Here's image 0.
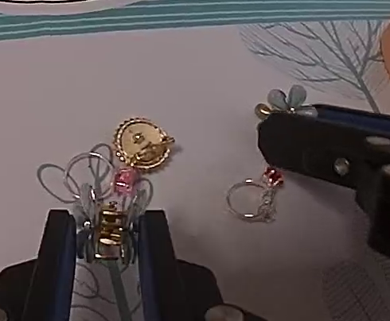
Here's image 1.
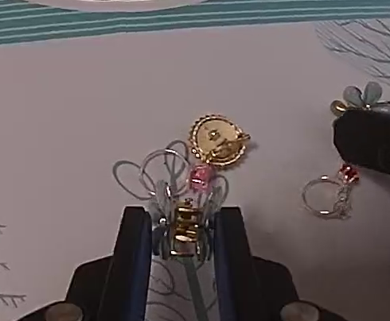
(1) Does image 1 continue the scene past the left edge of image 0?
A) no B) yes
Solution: B) yes
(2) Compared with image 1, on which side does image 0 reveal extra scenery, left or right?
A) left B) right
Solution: B) right
